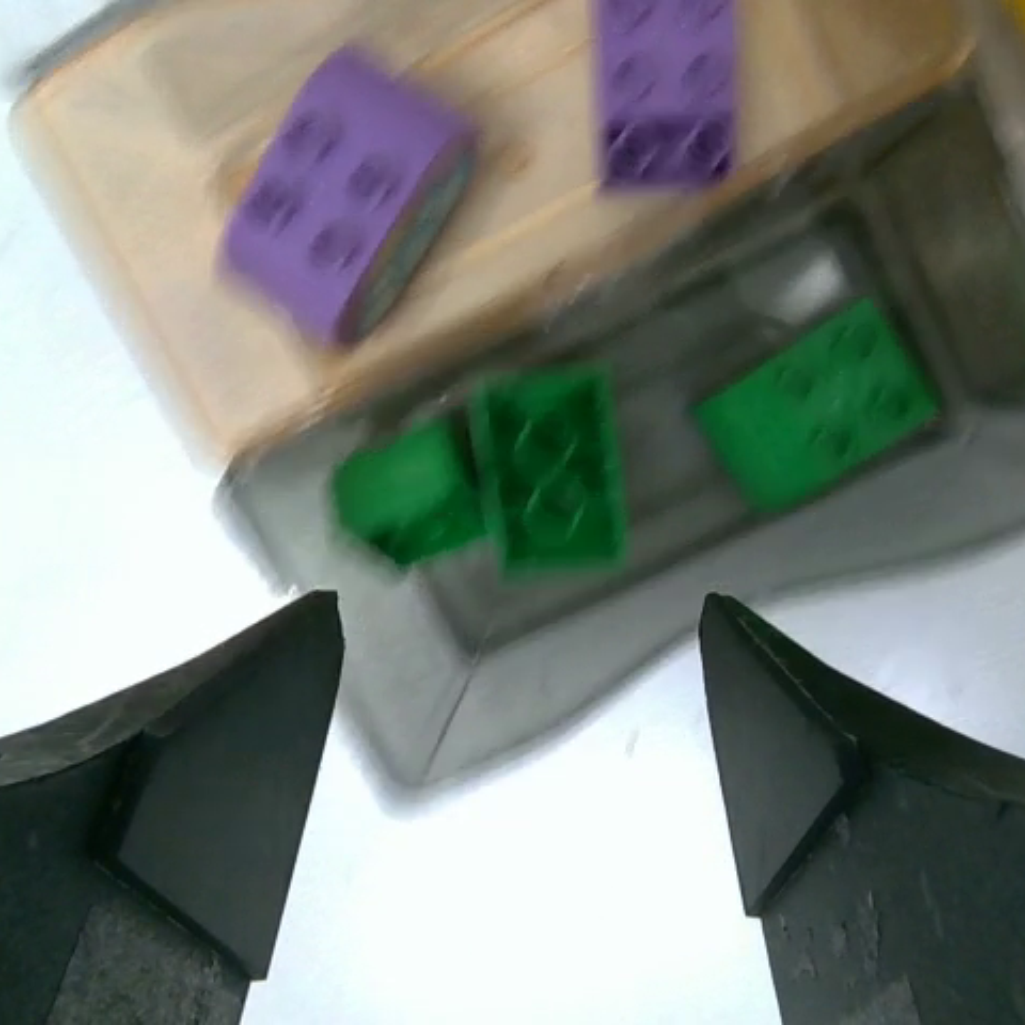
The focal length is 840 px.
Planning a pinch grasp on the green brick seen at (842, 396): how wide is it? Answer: 1.2 inches
